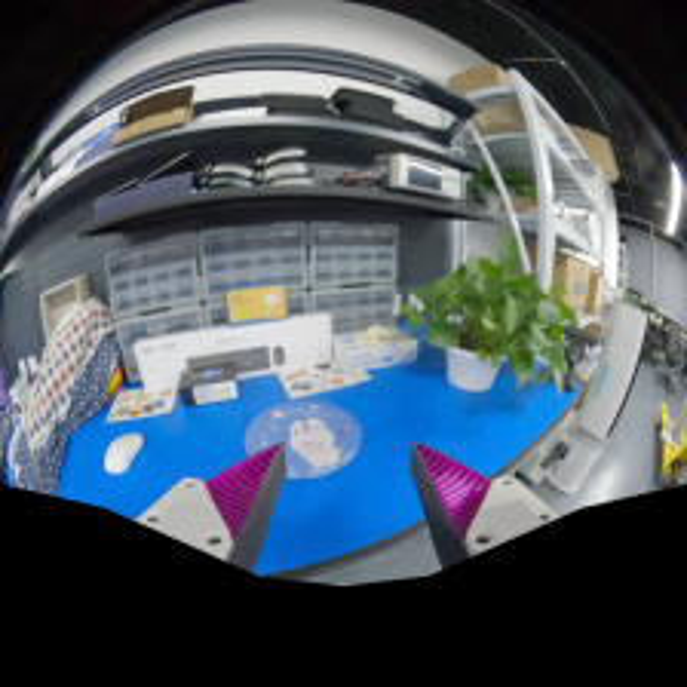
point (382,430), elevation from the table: 0.0 cm.
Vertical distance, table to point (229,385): 4.0 cm.
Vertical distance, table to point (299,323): 12.9 cm.
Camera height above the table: 33.3 cm.
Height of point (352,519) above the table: 0.0 cm.
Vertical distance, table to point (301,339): 8.5 cm.
